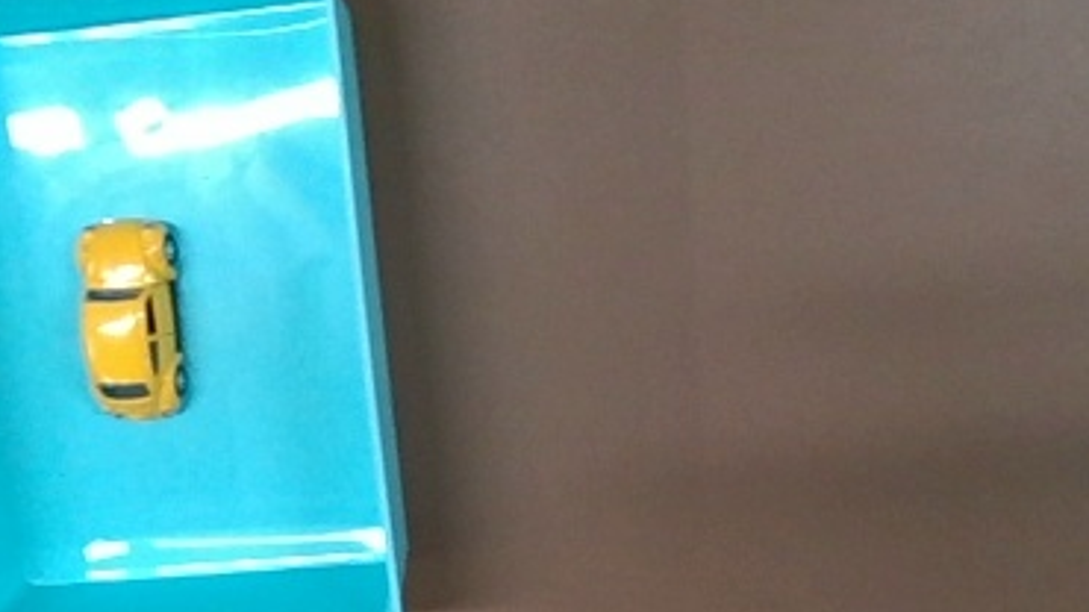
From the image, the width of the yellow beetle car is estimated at 4.7 cm.
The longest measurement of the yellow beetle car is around 10.2 cm.
